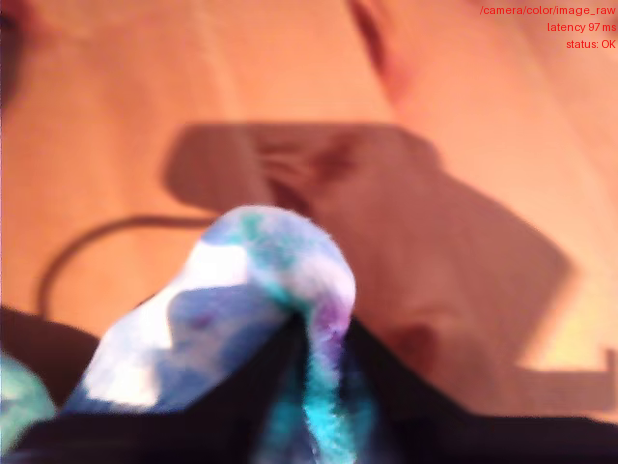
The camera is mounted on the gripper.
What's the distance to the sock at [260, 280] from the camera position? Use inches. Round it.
Estimated at 4 inches.
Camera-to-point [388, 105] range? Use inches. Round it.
About 6 inches from the camera.
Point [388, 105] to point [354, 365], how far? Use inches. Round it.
Straight line: 4 inches.
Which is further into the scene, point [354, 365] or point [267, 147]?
Point [267, 147] is further away.
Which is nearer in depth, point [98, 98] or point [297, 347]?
Point [297, 347] is nearer.
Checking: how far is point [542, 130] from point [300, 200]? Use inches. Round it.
Around 3 inches.
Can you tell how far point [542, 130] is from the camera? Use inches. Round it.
The camera is 6 inches from point [542, 130].
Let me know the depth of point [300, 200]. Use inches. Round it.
The depth is 6 inches.
